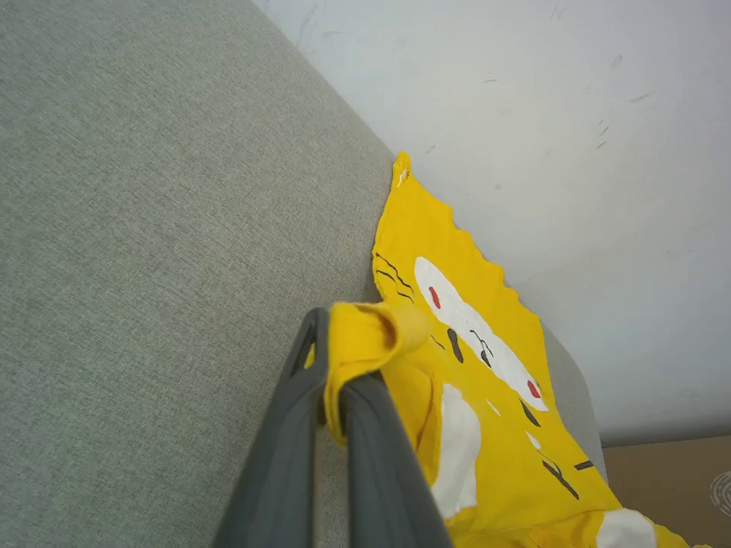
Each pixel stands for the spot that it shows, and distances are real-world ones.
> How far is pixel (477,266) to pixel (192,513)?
41.9 centimeters
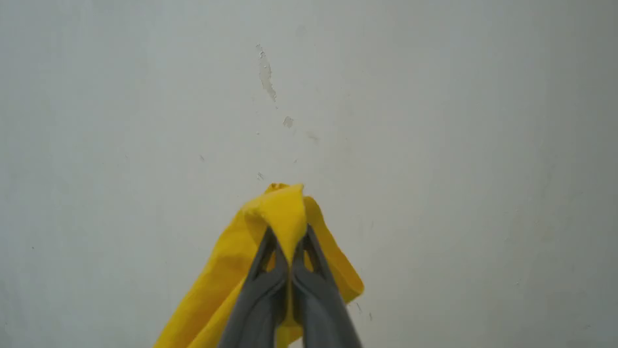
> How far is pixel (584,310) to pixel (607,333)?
3.8 centimeters
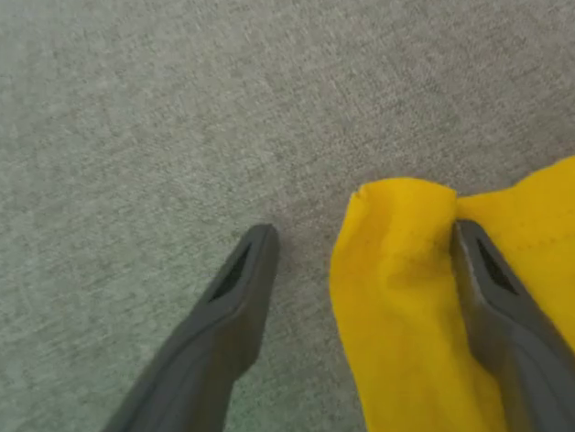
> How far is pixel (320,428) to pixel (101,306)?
6.1 centimeters
